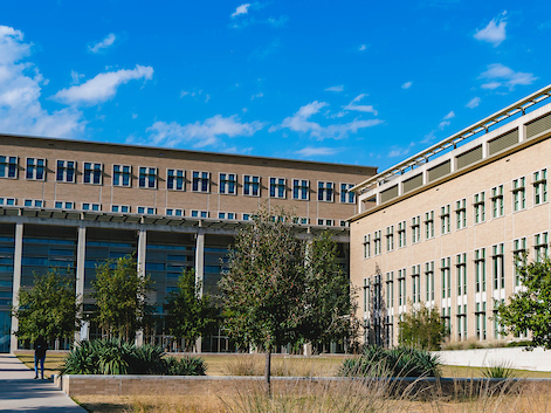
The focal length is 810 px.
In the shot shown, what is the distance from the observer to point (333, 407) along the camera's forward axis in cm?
778

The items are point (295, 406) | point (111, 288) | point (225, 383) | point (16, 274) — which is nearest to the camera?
point (295, 406)

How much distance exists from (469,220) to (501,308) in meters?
35.2

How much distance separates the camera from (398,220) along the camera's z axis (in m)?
77.4

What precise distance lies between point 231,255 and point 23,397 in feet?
25.3

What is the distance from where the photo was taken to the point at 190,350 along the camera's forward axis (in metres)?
74.6

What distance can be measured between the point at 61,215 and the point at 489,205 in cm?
4237

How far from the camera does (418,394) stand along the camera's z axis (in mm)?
10478

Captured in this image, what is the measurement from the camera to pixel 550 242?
51.4 m

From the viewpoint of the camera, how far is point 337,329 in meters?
26.0

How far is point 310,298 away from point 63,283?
41.4m

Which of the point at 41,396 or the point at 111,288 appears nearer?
the point at 41,396

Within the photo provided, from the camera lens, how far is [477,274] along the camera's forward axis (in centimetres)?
6166

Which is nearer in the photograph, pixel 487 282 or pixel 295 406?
pixel 295 406

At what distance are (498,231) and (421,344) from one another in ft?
33.8

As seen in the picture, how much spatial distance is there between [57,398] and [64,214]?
61.4 metres

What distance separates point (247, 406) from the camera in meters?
7.98

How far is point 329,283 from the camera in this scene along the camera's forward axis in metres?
25.6

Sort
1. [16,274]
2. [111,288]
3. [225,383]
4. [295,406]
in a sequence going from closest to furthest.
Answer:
[295,406]
[225,383]
[111,288]
[16,274]

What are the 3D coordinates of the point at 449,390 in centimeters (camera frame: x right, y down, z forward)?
(446, 471, 2003)

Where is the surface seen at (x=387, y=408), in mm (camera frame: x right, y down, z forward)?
(1139, 2054, 7986)

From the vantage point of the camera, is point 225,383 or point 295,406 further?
point 225,383

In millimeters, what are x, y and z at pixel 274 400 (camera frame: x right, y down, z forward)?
(-5, 1933, 7953)
